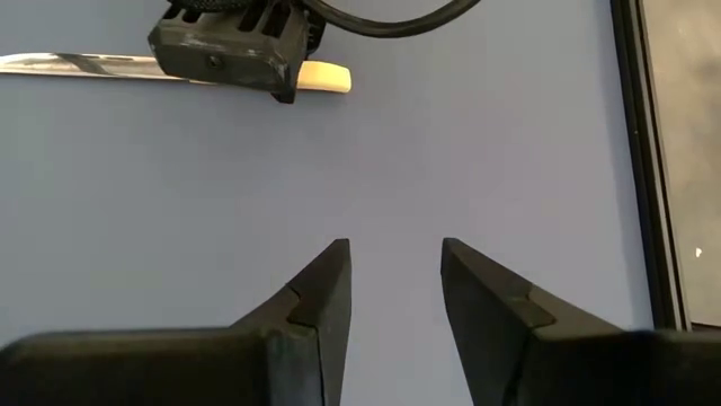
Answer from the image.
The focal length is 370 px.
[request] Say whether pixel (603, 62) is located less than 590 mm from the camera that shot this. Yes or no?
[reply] Yes.
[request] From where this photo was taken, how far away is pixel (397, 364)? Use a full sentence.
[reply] The photo places pixel (397, 364) at a depth of 256 mm.
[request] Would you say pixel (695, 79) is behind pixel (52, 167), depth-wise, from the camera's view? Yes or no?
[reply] Yes.
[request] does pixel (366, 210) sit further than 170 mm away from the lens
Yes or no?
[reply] Yes.
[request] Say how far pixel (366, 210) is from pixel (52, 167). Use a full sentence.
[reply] The segment joining pixel (366, 210) and pixel (52, 167) has a length of 194 mm.
